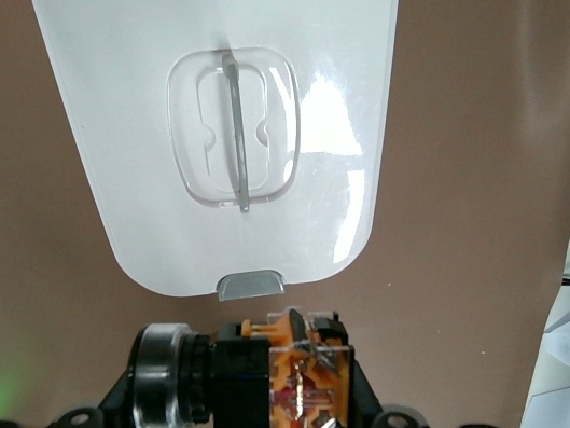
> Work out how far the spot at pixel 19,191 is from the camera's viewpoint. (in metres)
Roughly 0.472 metres
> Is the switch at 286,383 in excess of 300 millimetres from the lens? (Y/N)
N
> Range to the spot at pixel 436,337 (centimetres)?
Roughly 73.0 centimetres
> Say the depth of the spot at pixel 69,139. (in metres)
Roughly 0.451 metres
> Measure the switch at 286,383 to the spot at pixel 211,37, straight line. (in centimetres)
Roughly 23.6 centimetres
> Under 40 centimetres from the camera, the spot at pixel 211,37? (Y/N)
Y
